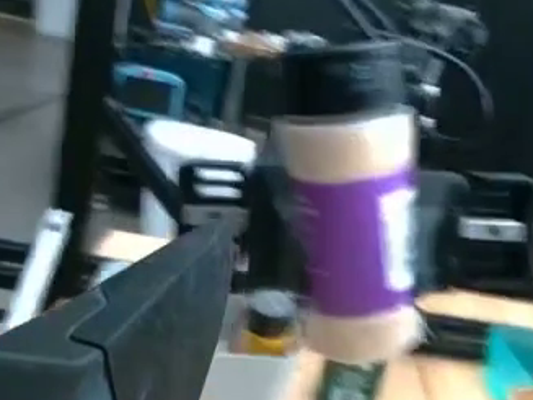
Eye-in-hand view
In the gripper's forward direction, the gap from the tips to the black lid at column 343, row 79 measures 7 cm.
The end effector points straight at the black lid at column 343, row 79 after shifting 1 cm left and 2 cm up.
